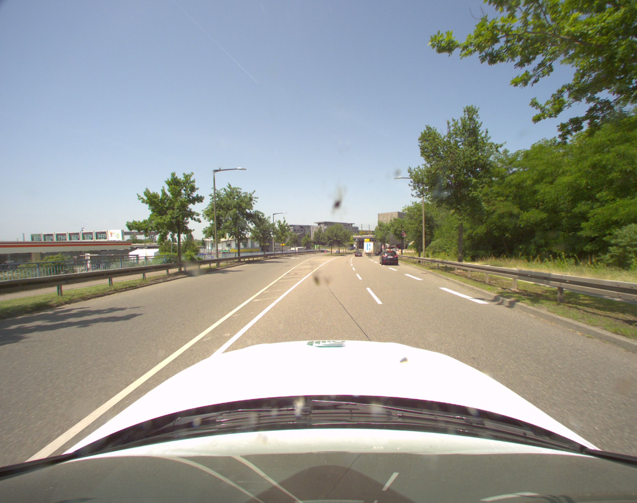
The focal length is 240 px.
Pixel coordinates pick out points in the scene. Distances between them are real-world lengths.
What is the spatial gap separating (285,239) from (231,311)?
47.6 m

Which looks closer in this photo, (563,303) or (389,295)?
(563,303)

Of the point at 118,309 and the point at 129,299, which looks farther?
the point at 129,299

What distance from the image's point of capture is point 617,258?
11.8 meters

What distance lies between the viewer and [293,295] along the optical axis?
27.0 feet

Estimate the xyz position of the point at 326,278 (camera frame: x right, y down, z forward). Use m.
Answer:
(0.23, 1.59, 13.48)

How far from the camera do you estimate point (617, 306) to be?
558 centimetres

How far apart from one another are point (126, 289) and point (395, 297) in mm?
10318

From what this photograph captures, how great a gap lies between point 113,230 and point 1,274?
16.9 meters

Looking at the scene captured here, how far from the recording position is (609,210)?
12.7 m

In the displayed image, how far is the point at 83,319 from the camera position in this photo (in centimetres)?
548

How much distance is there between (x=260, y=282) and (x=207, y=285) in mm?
2376

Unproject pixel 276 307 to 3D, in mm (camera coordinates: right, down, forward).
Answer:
(-1270, 1561, 6572)

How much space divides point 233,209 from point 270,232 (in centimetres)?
1469

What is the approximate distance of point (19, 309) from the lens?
236 inches

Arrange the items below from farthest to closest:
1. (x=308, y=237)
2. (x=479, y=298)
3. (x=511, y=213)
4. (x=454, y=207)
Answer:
(x=308, y=237), (x=511, y=213), (x=454, y=207), (x=479, y=298)

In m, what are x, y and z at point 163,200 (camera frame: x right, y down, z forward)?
(-10.15, -3.14, 15.15)

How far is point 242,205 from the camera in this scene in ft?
89.8

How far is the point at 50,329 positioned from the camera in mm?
4755

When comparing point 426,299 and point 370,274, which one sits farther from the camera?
point 370,274

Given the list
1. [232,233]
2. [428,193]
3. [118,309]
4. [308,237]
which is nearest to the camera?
[118,309]

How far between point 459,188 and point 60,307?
58.3 ft

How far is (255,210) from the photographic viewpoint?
28271mm
